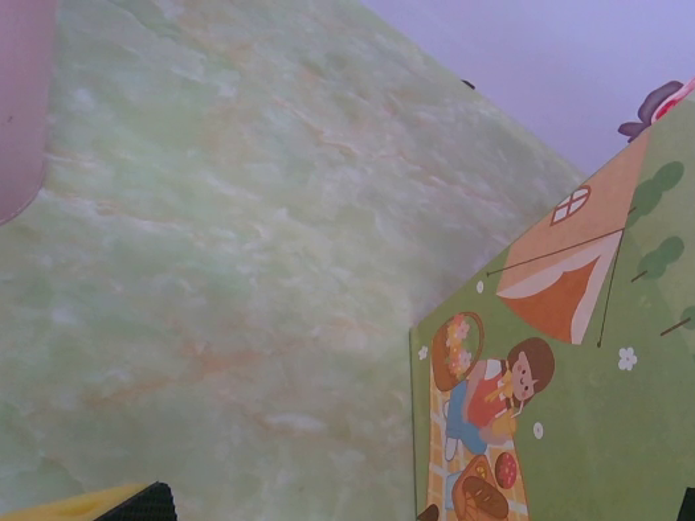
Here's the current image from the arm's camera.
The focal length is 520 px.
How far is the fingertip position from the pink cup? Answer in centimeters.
18.6 centimetres

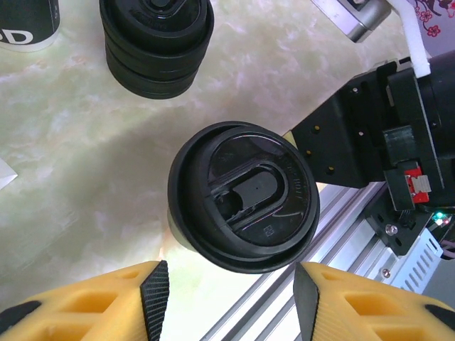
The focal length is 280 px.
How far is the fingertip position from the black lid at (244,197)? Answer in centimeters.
5.1 centimetres

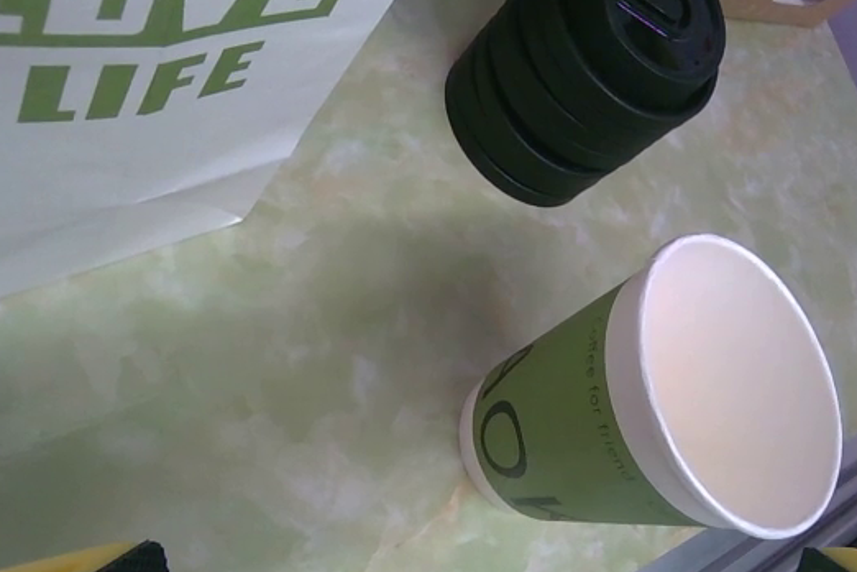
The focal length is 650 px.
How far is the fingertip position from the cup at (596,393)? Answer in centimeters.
8.7 centimetres

